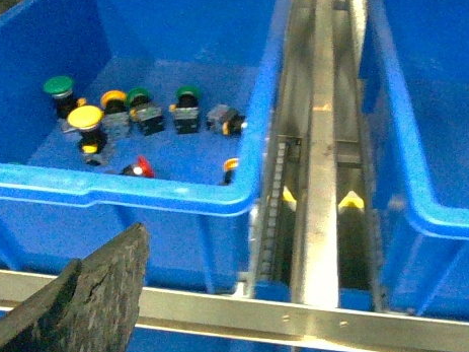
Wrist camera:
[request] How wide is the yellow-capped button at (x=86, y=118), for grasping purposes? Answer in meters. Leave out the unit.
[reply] 0.046
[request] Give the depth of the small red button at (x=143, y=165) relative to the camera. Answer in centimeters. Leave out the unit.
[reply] 51.2
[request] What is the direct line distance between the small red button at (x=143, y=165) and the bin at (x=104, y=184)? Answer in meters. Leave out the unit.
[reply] 0.219
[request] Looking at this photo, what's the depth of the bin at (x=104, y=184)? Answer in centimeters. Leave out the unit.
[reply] 29.7
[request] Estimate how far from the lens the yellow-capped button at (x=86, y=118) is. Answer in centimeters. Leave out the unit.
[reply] 51.7
